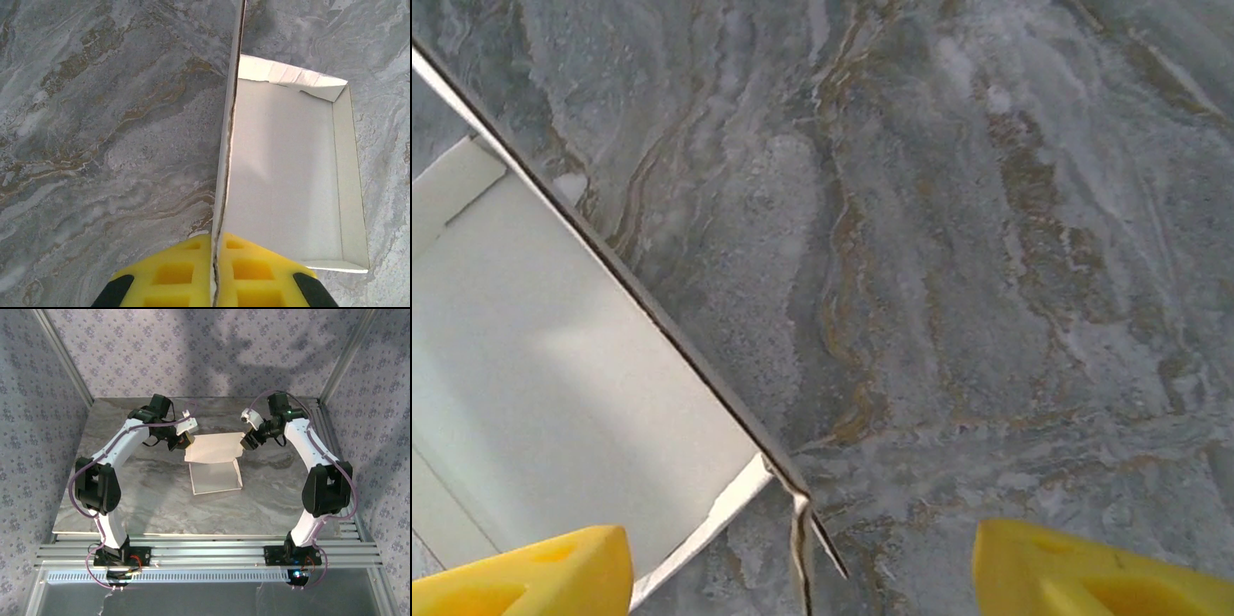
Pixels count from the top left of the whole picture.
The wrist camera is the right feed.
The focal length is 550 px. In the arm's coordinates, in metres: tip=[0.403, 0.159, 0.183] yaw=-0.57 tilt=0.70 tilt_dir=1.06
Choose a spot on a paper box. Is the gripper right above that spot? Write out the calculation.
Paper box: at (527, 369)
Going straight down, the gripper lands at: (819, 506)
Offset right in the picture ≈ -0.149 m
Offset up in the picture ≈ 0.069 m
Picture right, in the arm's axes = (cos(yaw), sin(yaw)) = (cos(-0.57), sin(-0.57)) = (0.842, -0.540)
Picture up, in the arm's axes = (-sin(yaw), cos(yaw)) = (0.540, 0.842)
Move = offset right × picture right + offset up × picture up = -0.149 × (0.842, -0.540) + 0.069 × (0.540, 0.842) = (-0.088, 0.139) m
Goal = tip + move = (0.403, 0.159) + (-0.088, 0.139) = (0.315, 0.298) m
Length of the move = √((-0.088)² + 0.139²) = 0.165 m
Lined up (within 0.02 m)? 0.165 ≥ 0.02, so no
